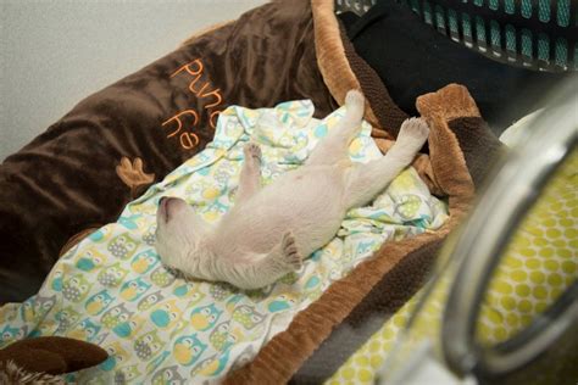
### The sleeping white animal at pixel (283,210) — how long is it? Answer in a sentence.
The estimated length of the sleeping white animal at pixel (283,210) is 1.3 ft.

